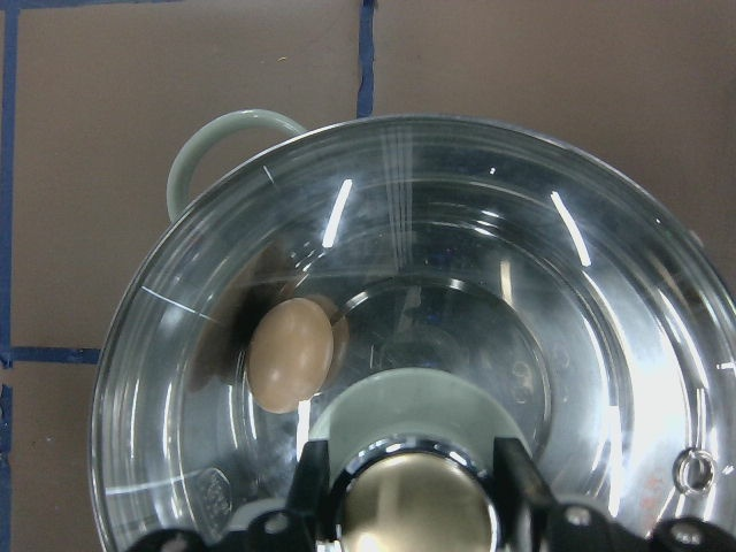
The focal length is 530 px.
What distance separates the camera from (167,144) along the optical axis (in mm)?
346

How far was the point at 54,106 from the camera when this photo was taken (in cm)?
35.4

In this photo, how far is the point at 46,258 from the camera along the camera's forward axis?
0.354 m

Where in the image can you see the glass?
[292, 355]

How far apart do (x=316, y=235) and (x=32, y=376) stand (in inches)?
9.74

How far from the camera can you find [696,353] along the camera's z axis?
199 mm

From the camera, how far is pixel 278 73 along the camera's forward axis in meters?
0.338

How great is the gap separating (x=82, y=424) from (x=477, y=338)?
0.266 meters

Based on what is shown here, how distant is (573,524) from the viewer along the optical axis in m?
0.107

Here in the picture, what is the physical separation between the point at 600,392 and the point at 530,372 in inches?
1.39

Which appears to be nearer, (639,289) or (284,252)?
(639,289)

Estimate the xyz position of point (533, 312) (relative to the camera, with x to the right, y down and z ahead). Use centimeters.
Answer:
(8.0, 2.0, 27.0)

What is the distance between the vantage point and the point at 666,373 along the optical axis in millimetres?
213

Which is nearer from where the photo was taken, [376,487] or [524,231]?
[376,487]

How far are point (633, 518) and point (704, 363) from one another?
80 millimetres

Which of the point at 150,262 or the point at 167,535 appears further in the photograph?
the point at 150,262

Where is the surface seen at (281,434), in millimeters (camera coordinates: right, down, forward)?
(-48, 84, 275)

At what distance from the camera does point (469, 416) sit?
0.507 feet
